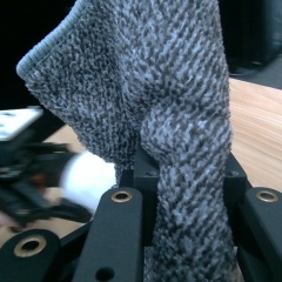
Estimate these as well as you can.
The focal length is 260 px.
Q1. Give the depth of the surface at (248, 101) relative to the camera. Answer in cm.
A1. Approximately 42.8 centimetres.

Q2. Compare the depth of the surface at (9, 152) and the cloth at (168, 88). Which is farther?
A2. The surface at (9, 152).

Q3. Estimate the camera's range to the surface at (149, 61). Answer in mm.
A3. Approximately 78 millimetres.

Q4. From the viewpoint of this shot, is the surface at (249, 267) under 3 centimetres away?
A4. No.

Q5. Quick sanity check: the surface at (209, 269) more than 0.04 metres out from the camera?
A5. Yes.

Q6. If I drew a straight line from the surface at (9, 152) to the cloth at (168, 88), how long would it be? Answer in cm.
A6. Approximately 21.8 centimetres.

